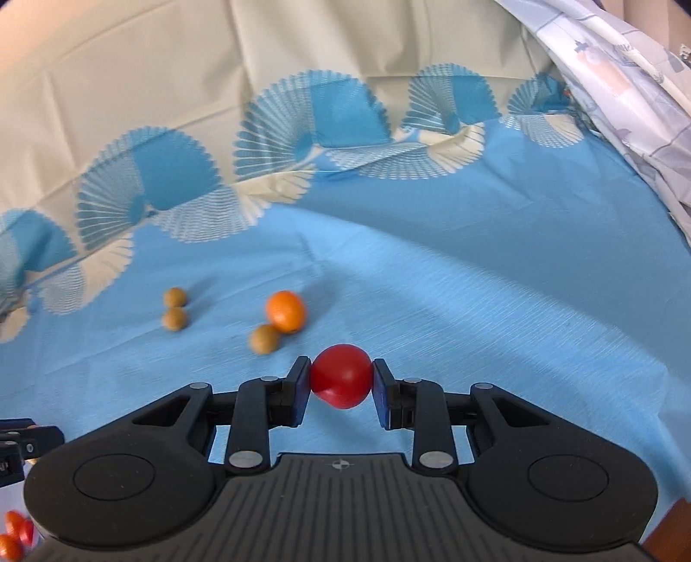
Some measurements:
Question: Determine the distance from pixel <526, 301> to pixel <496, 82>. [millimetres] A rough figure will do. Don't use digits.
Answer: Five hundred fifty-two millimetres.

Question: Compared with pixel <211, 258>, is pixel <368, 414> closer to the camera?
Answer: Yes.

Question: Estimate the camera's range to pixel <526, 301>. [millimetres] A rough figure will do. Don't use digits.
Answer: Two hundred thirty-two millimetres.

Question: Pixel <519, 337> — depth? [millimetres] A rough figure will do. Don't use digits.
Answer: Two hundred thirty-eight millimetres.

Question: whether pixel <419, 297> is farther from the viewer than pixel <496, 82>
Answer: No.

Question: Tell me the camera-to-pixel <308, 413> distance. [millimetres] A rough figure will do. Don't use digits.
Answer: Two hundred thirty-six millimetres.

